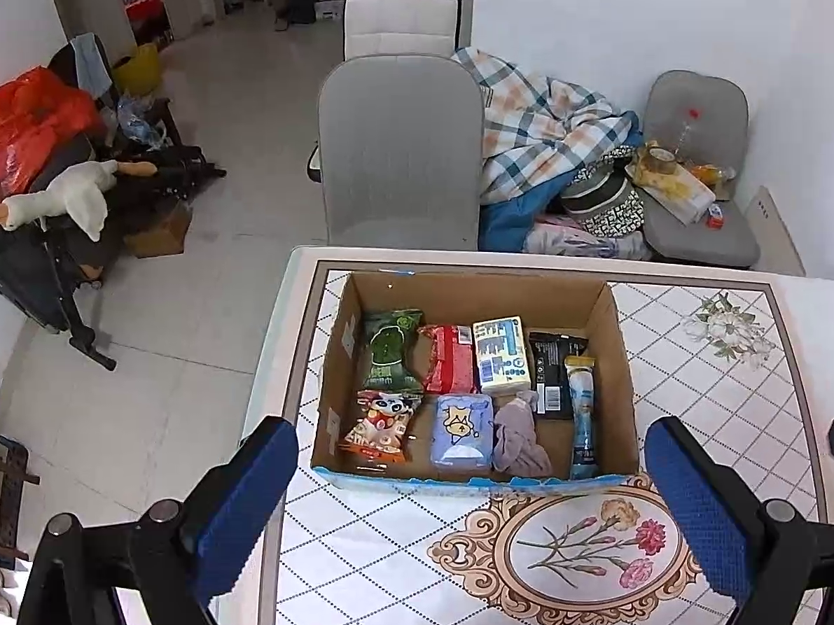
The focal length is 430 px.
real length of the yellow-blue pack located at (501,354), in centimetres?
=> Somewhere around 10.0cm.
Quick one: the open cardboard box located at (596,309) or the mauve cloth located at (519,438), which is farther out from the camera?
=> The more distant is the open cardboard box.
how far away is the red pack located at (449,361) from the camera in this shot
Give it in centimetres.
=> Maybe 53.8cm.
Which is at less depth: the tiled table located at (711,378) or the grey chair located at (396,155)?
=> The tiled table.
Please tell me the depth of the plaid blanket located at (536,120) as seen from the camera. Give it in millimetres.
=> It's 1139mm away.
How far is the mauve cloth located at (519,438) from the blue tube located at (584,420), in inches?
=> I'd say 3.4in.
